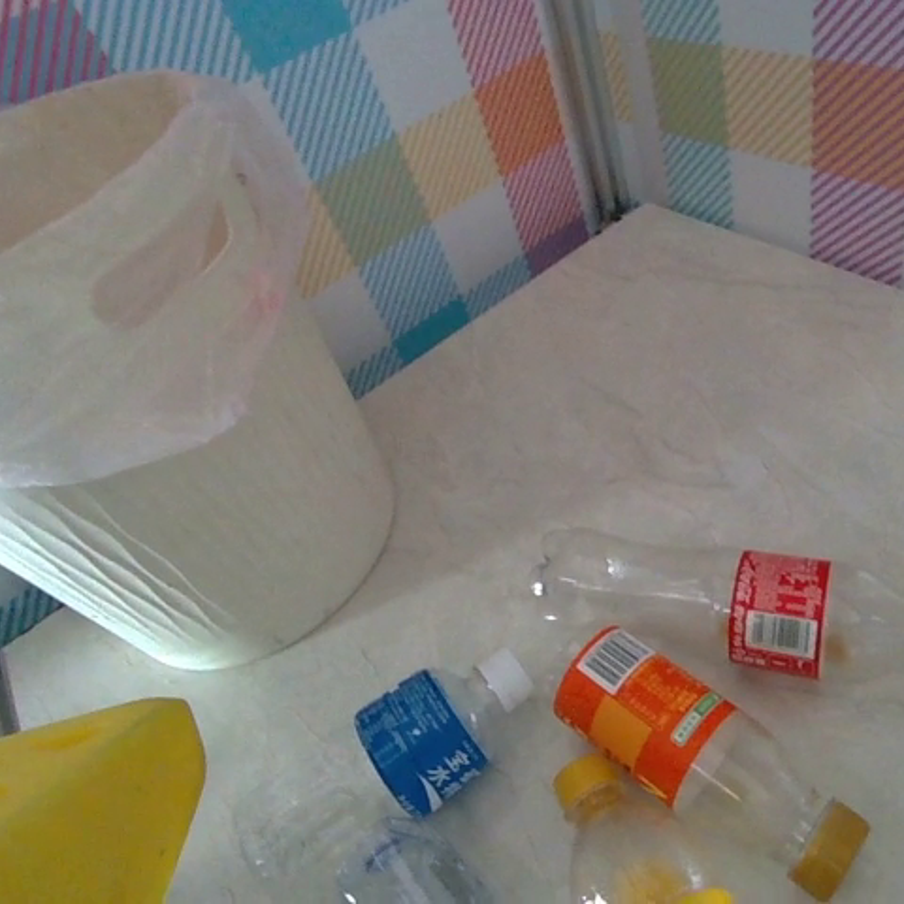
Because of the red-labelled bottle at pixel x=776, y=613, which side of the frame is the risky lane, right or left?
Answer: right
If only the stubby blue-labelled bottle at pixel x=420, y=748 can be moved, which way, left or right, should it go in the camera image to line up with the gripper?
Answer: right
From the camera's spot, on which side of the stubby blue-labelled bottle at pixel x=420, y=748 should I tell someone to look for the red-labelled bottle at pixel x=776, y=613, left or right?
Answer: right
